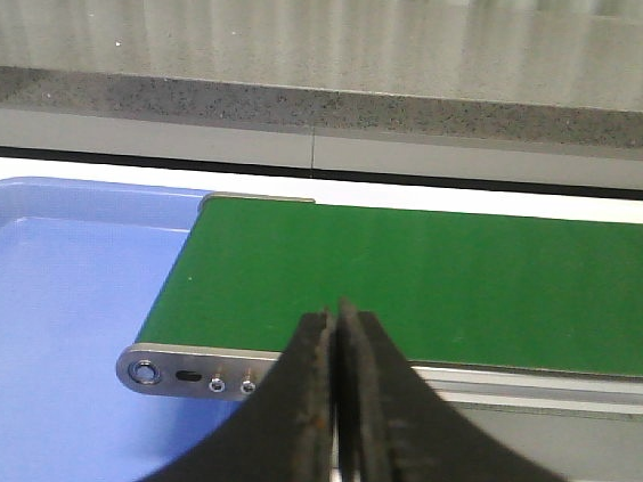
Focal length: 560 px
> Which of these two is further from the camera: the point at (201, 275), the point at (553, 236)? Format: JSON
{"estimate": "point at (553, 236)"}
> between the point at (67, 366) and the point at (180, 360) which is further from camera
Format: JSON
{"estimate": "point at (67, 366)"}
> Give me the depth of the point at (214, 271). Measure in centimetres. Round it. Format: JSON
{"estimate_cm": 31}
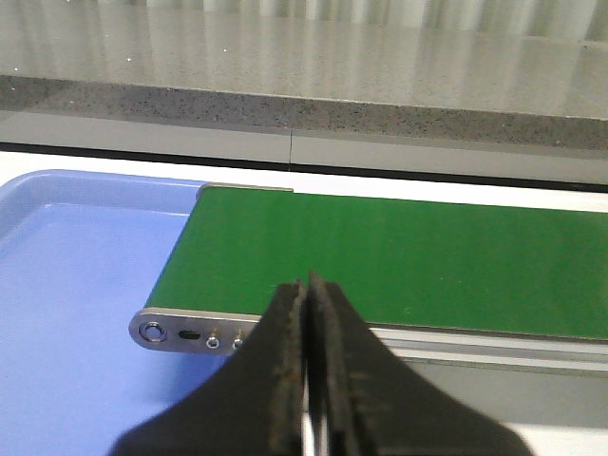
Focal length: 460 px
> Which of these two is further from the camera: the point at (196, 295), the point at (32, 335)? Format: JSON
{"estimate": "point at (32, 335)"}
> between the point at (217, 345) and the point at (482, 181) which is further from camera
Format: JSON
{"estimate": "point at (482, 181)"}
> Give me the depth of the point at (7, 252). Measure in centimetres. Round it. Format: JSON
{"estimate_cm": 40}
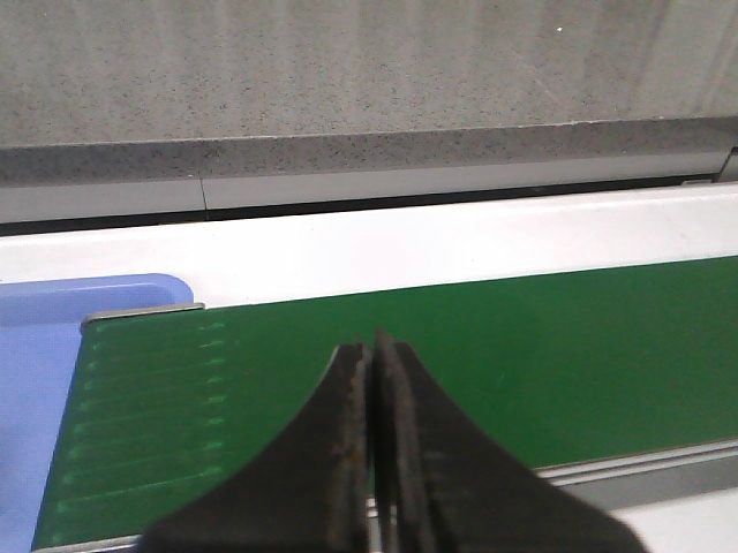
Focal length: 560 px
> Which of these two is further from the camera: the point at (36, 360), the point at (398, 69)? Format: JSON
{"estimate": "point at (398, 69)"}
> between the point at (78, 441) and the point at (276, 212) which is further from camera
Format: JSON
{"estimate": "point at (276, 212)"}
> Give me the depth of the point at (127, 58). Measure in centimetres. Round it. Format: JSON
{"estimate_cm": 54}
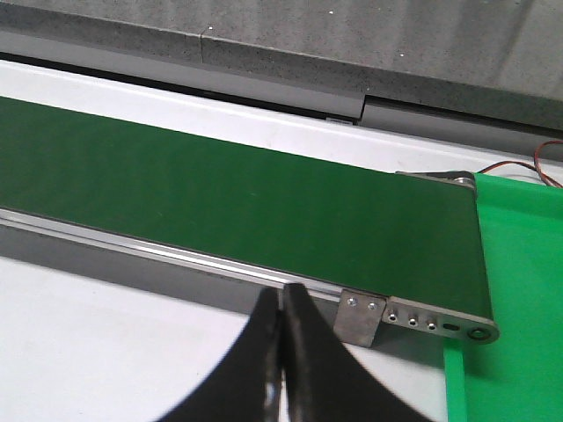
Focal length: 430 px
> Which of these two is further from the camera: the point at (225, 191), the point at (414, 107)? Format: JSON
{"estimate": "point at (414, 107)"}
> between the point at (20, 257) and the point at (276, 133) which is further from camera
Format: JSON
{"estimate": "point at (276, 133)"}
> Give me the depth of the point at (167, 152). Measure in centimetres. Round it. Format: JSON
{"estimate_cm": 43}
